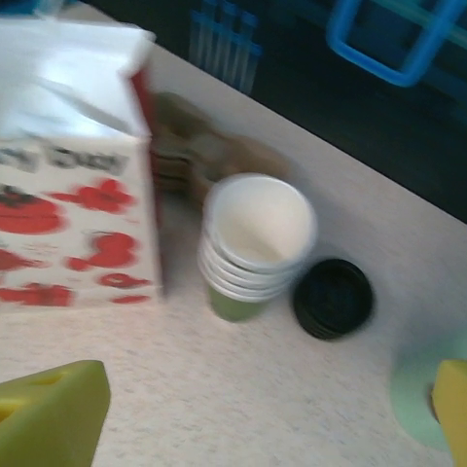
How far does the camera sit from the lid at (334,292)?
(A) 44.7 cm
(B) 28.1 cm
A
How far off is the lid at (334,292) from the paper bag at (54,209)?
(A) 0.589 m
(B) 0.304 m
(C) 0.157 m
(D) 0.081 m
B
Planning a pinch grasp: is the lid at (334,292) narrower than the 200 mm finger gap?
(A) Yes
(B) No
A
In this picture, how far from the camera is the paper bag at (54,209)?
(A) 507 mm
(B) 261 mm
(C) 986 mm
B
